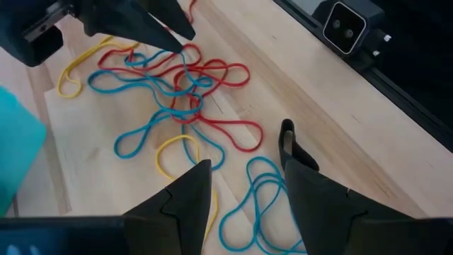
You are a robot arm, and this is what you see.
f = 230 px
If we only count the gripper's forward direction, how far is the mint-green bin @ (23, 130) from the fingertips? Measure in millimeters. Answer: Estimated 103 mm.
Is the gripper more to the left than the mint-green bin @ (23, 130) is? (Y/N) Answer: N.
